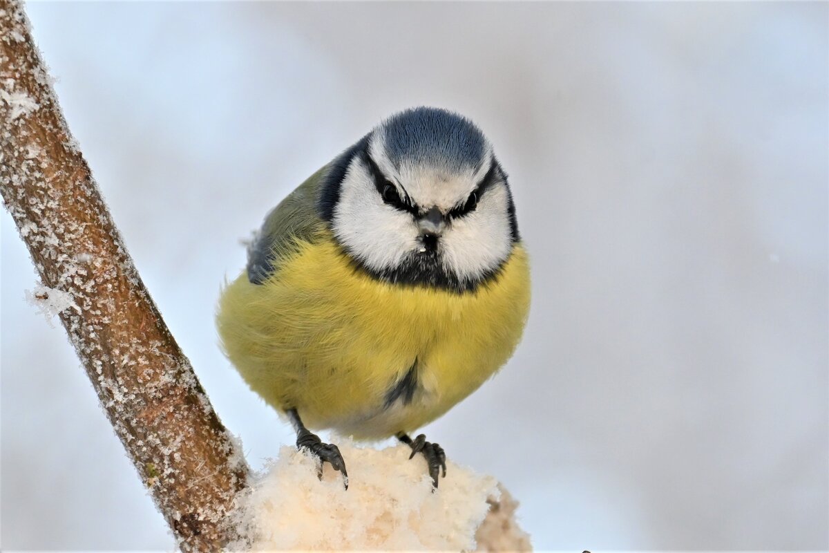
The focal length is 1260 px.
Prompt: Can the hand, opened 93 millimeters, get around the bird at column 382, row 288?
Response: yes

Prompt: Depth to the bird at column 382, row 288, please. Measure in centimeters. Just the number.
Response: 22.3

